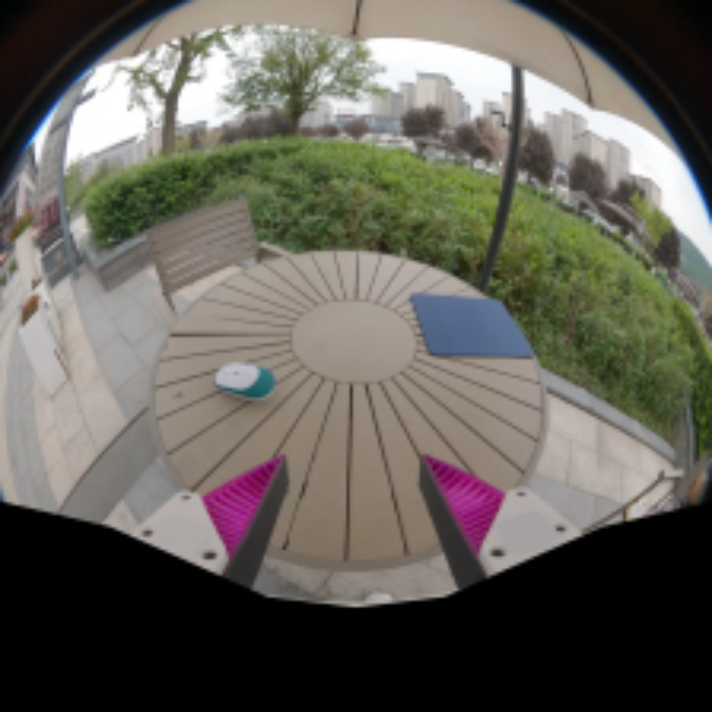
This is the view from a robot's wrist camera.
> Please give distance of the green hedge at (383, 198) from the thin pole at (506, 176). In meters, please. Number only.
1.244
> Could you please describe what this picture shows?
A gripper with pink-lined fingers is held over a round slatted outdoor table with a mouse and a flat blue item on it, with a hedge, trees and tall buildings beyond.
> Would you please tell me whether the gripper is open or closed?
The gripper is open.
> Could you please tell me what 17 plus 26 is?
It is 43.
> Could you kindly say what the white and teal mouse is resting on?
The mouse is on the round slatted table.
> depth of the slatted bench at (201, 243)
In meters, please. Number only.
0.920
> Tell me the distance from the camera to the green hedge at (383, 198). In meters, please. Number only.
1.804
